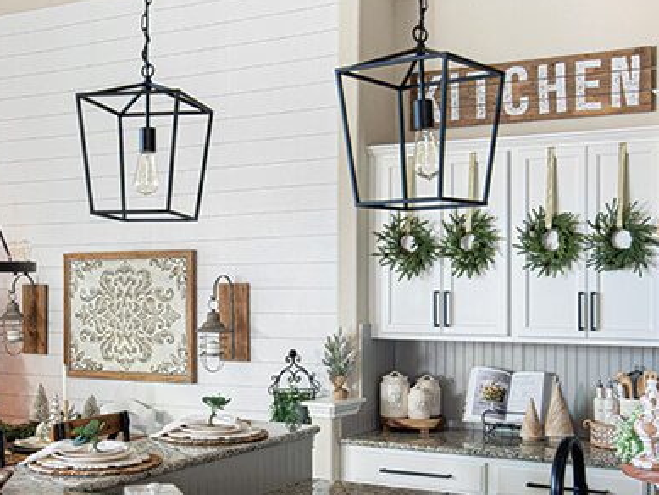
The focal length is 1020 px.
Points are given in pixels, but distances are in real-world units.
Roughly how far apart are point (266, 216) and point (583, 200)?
1.71 meters

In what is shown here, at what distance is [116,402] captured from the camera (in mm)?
6134

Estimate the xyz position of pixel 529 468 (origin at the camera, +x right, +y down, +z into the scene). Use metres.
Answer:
(0.90, 1.00, 4.63)

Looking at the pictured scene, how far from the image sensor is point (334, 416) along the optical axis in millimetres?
4952

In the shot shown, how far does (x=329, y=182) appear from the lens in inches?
213

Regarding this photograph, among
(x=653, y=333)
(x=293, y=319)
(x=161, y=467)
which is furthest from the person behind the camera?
(x=293, y=319)

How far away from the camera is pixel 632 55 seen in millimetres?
5054

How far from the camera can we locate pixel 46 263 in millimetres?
6435

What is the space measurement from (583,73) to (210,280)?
2293 millimetres

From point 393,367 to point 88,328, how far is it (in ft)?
6.47

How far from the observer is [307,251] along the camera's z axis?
5485mm

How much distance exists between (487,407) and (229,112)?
216 centimetres

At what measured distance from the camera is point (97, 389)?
20.4ft

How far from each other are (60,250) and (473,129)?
269 cm

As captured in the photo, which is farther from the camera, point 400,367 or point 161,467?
point 400,367

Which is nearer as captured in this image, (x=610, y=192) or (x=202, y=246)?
(x=610, y=192)

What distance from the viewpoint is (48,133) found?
643 centimetres

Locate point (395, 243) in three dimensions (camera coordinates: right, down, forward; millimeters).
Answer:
(330, -19, 5202)

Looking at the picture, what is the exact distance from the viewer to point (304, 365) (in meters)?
5.45

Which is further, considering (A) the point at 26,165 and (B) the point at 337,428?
(A) the point at 26,165

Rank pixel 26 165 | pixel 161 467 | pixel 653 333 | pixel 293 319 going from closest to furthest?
pixel 161 467 < pixel 653 333 < pixel 293 319 < pixel 26 165

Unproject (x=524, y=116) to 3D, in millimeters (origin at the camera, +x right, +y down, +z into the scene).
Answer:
(982, -662, 5294)

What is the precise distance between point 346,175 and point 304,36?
0.83m
